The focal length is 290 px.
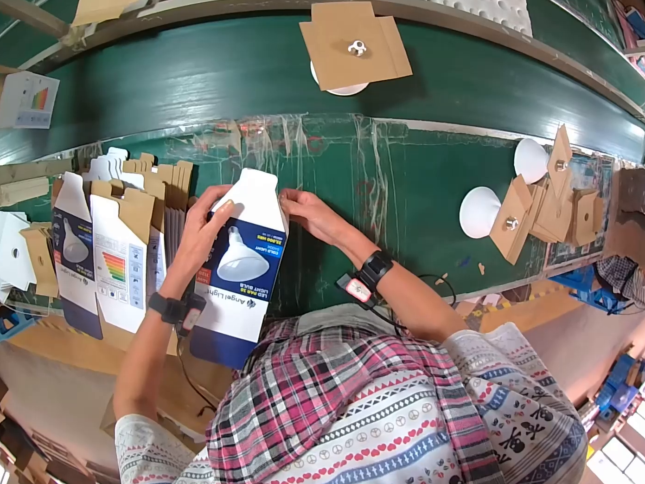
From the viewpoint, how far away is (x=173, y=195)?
18.39 inches

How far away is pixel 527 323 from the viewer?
163.2cm

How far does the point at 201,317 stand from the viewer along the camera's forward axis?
0.438m

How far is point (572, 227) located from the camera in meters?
0.608

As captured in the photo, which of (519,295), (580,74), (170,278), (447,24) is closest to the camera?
(170,278)

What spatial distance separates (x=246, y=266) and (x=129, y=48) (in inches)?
19.67

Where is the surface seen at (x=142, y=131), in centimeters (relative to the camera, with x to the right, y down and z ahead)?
(-34.9, -20.1, 43.6)

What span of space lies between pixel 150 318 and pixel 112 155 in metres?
0.335

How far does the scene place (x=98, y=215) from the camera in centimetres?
36.6

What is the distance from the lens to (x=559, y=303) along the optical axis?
1.720 meters

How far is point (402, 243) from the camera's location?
0.578 m

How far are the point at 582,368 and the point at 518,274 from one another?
2702 mm

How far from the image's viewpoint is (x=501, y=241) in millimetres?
477

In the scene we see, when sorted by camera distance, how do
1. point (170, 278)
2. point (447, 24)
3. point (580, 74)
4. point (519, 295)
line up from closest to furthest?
point (170, 278), point (447, 24), point (580, 74), point (519, 295)

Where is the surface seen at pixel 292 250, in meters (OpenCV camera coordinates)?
(-0.059, 0.017, 0.560)

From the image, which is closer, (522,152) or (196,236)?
(196,236)

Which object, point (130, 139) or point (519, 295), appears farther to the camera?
point (519, 295)

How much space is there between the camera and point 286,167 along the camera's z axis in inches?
19.78

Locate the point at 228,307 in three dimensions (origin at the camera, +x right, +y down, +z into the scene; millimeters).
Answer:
(-151, 106, 436)

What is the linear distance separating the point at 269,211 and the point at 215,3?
1.256ft

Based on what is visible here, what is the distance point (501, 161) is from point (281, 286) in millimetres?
570

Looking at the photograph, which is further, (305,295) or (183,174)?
(305,295)

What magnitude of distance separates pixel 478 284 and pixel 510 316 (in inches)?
52.23
